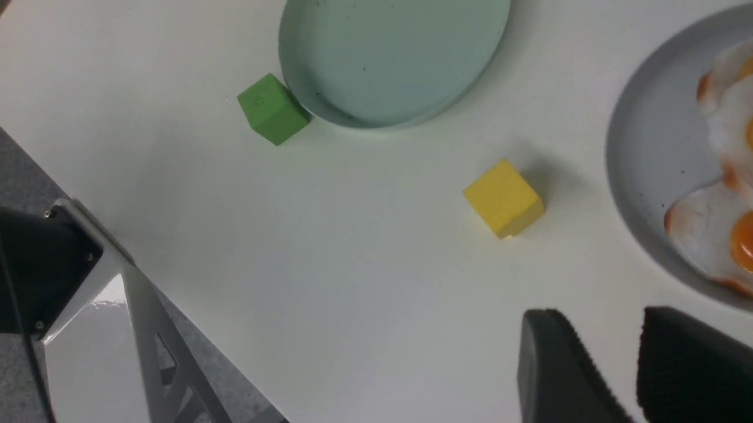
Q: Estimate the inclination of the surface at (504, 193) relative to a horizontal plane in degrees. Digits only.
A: 2
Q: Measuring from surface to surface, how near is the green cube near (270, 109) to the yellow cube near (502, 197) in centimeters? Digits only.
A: 15.4
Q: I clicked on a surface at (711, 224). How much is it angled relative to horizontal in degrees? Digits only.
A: 3
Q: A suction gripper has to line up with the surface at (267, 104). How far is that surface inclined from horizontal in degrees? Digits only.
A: 1
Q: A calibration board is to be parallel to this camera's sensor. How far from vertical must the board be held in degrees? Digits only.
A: 63
